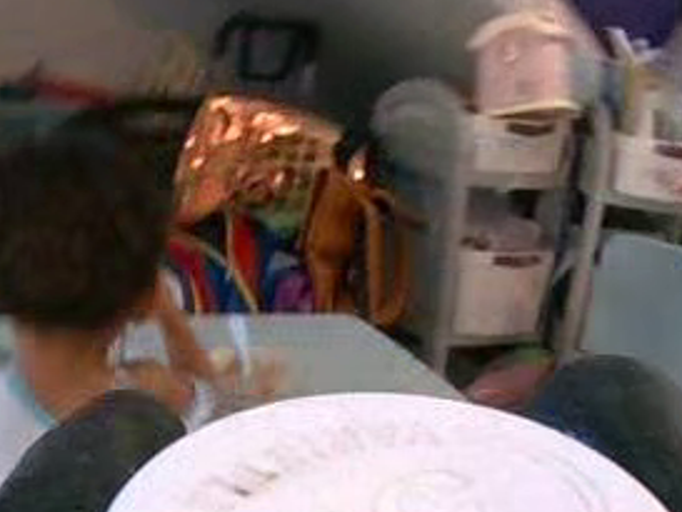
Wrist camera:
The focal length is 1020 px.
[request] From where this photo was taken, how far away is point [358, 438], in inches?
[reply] approx. 2.9 inches
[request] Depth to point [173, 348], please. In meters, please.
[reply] approx. 0.925 meters
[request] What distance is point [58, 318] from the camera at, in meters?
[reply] approx. 0.780 meters
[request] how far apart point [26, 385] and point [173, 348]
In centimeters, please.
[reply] approx. 16.9 centimeters
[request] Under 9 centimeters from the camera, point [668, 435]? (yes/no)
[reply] yes
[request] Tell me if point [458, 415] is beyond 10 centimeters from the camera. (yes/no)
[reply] no
